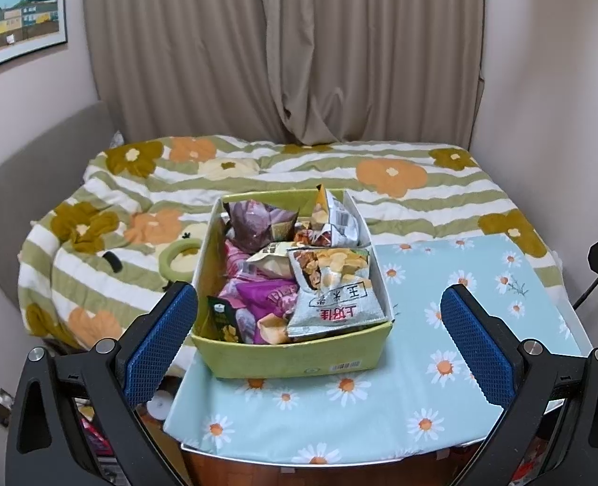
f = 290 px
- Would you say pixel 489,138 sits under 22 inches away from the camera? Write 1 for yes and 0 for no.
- 0
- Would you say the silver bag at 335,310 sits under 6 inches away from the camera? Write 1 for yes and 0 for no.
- 0
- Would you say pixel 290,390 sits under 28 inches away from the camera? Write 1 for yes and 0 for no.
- 1
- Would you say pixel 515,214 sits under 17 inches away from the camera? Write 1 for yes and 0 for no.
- 0
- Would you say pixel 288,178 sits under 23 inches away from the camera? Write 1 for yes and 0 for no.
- 0
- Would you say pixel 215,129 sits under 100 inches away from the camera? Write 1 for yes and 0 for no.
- 1
